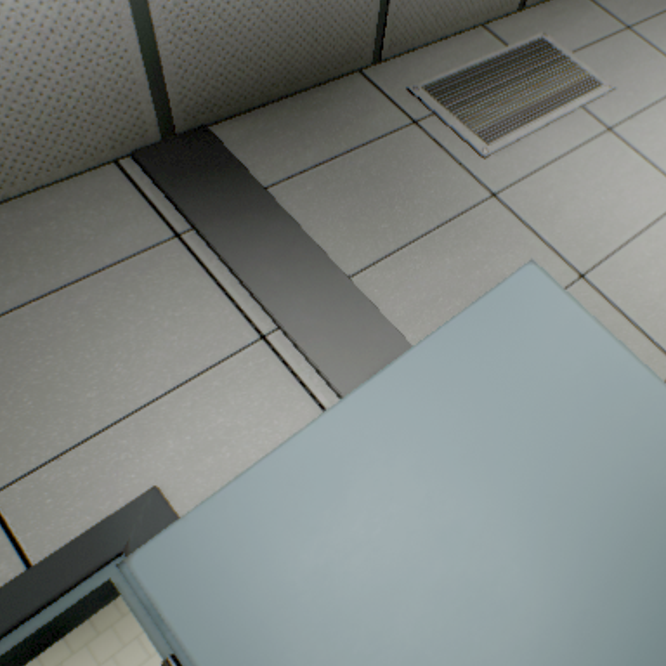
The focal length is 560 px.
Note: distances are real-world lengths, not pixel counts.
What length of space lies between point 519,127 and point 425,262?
0.92 m

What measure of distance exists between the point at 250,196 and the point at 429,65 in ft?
3.95

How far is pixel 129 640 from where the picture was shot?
567cm

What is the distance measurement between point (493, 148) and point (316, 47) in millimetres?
813

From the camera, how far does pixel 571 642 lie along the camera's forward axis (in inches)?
48.1

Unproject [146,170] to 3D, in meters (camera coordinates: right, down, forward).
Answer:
(-0.63, -0.56, 2.09)

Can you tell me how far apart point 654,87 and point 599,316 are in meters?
1.58

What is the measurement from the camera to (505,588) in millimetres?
1285

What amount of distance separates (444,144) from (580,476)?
59.7 inches

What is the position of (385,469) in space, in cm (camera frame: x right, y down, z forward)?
(15, 36, 144)

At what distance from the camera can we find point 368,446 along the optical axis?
1.46 m

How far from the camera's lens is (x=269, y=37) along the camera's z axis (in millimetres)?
2127

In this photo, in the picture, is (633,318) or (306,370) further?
(633,318)

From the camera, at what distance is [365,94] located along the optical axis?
8.10 feet

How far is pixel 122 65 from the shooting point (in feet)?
6.18

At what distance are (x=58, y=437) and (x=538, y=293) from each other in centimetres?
144

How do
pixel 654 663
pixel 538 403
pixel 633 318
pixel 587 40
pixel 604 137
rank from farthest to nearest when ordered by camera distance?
1. pixel 587 40
2. pixel 604 137
3. pixel 633 318
4. pixel 538 403
5. pixel 654 663

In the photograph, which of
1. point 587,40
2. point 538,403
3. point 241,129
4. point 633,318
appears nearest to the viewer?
point 538,403

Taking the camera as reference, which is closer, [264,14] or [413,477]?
[413,477]

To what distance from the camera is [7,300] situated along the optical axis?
181 cm

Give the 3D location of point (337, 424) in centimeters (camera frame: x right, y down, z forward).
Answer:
(2, 25, 150)

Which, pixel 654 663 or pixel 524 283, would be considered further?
pixel 524 283

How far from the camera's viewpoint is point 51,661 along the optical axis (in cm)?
556
